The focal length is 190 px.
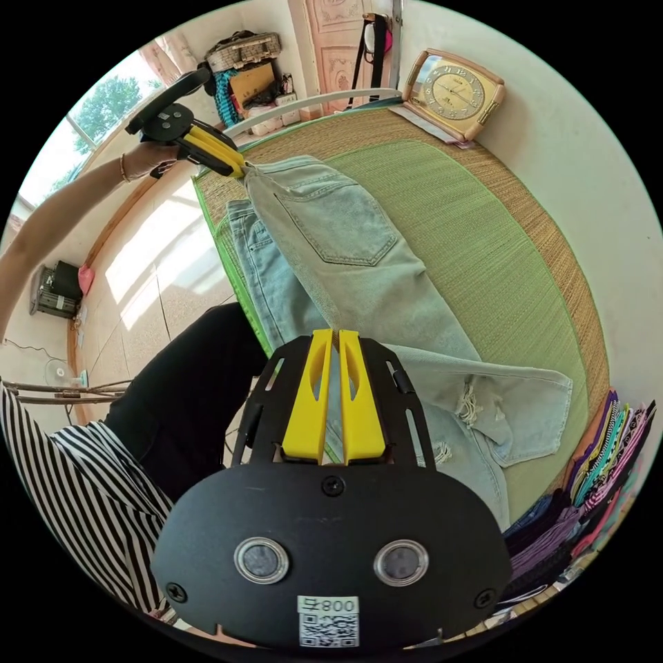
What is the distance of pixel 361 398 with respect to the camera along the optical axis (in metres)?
0.076

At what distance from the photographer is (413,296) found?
0.202 meters

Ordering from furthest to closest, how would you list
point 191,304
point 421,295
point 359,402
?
point 191,304, point 421,295, point 359,402

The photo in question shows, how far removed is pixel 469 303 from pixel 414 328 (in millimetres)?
93

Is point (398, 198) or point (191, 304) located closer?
point (398, 198)

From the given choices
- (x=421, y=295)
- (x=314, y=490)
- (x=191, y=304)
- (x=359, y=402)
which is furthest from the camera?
(x=191, y=304)

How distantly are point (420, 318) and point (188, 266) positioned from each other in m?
1.007

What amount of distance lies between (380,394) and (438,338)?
0.155 meters

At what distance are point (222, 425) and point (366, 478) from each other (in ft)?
0.930

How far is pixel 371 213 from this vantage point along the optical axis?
21.6cm

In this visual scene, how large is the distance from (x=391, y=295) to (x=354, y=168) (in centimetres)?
22.4

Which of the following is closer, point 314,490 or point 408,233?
point 314,490

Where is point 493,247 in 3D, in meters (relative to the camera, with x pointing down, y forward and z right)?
(-0.138, 0.217, 0.247)

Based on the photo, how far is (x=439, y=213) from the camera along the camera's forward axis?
0.720 ft

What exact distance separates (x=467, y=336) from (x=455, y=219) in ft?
0.562

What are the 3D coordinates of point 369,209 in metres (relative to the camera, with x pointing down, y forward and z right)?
(-0.165, 0.216, 0.047)

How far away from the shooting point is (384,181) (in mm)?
228

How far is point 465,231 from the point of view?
21.7 cm

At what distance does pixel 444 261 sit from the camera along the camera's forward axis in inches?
8.31

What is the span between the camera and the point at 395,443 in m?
0.061

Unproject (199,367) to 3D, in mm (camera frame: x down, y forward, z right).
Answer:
(41, 224, -179)

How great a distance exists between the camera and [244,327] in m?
0.283

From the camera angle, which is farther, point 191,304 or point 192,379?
point 191,304
